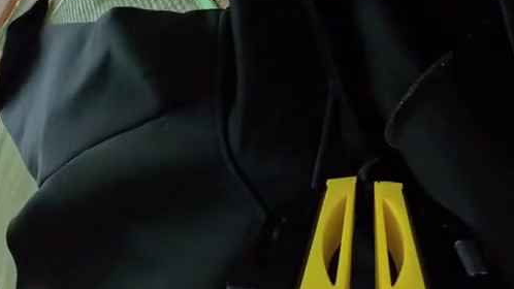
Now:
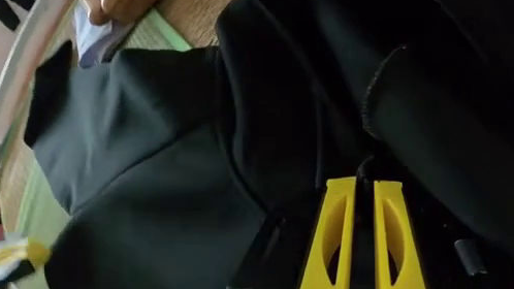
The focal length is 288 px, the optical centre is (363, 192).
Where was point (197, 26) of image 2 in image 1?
out of view
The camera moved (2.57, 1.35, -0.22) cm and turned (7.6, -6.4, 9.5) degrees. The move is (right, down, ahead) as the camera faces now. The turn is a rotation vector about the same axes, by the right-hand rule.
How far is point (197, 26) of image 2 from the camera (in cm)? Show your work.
Same point in image 1: out of view, so can't triangulate
Depth by eye ~ 22.5 cm
